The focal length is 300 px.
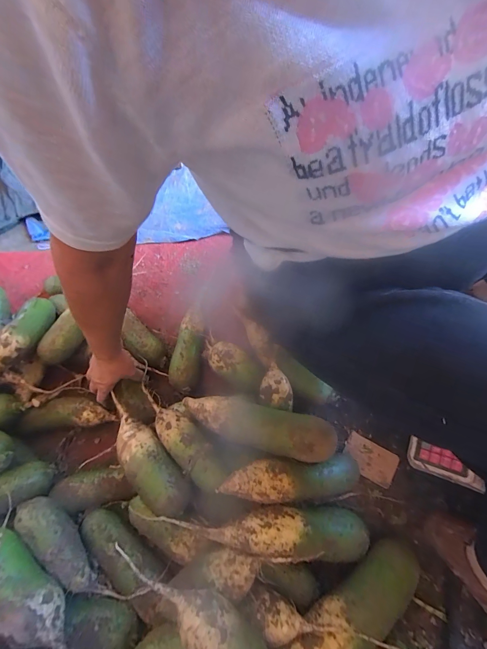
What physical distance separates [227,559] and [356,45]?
1.704 ft

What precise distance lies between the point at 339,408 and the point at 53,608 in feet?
1.718

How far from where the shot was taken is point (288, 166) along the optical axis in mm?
172

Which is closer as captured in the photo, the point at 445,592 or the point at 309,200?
the point at 309,200

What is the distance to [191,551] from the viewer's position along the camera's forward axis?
452mm

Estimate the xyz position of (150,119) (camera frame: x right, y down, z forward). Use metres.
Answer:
(-0.050, -0.111, 0.162)

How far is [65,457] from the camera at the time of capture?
579mm

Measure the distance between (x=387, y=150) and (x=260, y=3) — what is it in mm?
91

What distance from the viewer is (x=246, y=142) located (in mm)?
166

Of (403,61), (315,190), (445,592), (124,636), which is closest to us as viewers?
(403,61)

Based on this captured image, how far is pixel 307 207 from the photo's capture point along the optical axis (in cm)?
20.5

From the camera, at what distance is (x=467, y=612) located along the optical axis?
1.519ft

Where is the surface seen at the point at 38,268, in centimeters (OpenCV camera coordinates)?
(-55.1, -15.1, 80.7)

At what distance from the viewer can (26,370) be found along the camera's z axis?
23.38 inches

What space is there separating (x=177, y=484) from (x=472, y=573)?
44.2 cm

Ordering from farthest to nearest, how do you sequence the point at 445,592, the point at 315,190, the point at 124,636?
the point at 445,592, the point at 124,636, the point at 315,190

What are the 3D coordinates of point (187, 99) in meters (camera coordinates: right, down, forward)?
(-0.028, -0.112, 0.150)

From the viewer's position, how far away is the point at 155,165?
0.201 m

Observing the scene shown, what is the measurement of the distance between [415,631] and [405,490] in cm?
18.8

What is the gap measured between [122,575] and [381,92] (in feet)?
2.069

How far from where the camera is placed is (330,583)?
1.528 ft

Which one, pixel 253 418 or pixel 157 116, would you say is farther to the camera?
pixel 253 418

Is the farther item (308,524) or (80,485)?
(80,485)
